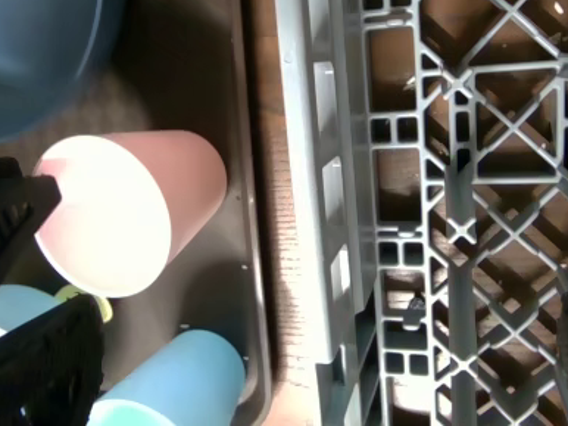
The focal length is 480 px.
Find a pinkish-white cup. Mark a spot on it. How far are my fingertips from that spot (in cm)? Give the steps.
Where the fingertips would meet: at (319, 334), depth: about 9.5 cm
Pinkish-white cup: at (140, 180), depth: about 20.7 cm
Ahead = object depth - fingertip depth = 20.7 - 9.5 = 11.2 cm
Right of the fingertips: about -7.8 cm
Down from the fingertips: about -2.5 cm
Straight-line distance = sqrt(ahead^2 + right^2 + down^2) = sqrt(11.2^2 + (-7.8)^2 + (-2.5)^2) = 13.9 cm
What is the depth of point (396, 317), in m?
0.267
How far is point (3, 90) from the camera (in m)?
0.309
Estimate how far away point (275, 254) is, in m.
0.296
